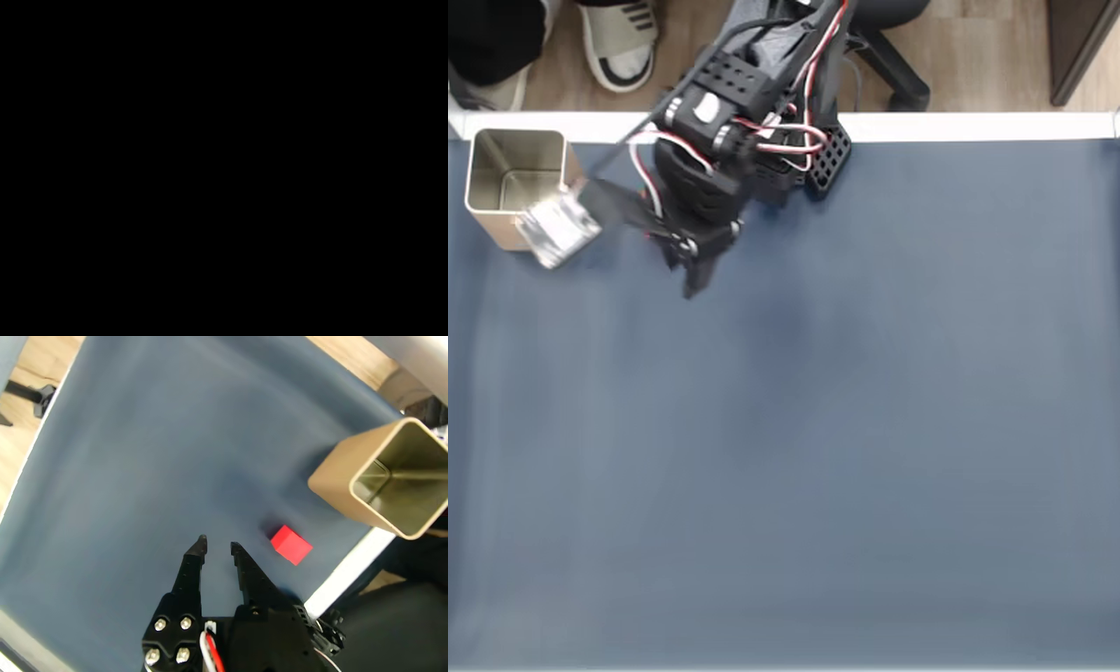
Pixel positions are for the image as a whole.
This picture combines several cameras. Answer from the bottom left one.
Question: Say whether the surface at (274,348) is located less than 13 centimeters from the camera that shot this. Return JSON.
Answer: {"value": false}

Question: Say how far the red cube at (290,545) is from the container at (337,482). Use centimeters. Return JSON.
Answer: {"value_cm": 9.0}

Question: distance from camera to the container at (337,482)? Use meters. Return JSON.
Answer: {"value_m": 0.156}

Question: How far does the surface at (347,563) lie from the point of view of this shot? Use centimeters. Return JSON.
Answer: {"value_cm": 23.4}

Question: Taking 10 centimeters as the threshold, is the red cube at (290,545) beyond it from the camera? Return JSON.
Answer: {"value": true}

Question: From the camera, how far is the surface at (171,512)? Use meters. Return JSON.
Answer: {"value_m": 0.249}

